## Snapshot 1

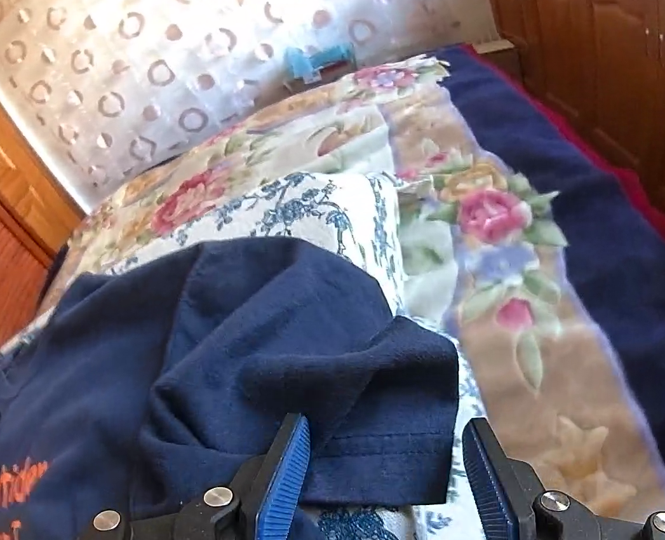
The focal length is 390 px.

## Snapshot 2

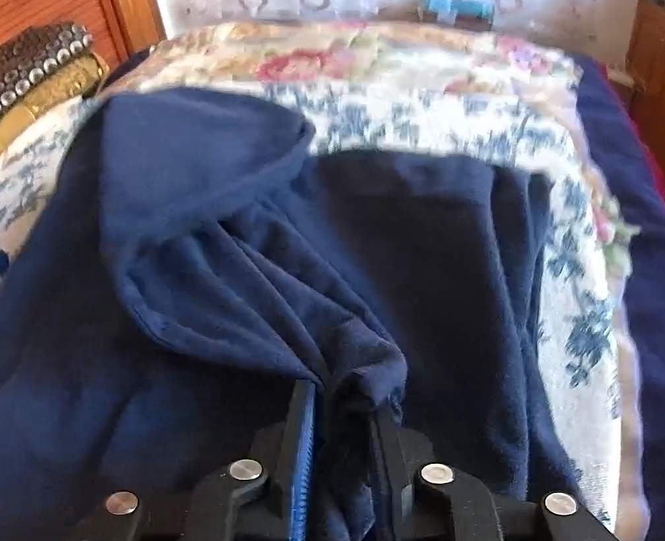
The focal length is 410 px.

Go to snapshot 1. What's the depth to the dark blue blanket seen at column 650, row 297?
34.3 cm
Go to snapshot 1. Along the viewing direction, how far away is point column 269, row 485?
7.8 cm
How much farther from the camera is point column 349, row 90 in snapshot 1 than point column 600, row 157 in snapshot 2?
39.5 cm
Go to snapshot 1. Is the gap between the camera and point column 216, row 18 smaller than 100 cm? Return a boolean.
False
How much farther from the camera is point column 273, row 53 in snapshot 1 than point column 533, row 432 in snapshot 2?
155.1 cm
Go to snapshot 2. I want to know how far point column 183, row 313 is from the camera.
13.9 cm
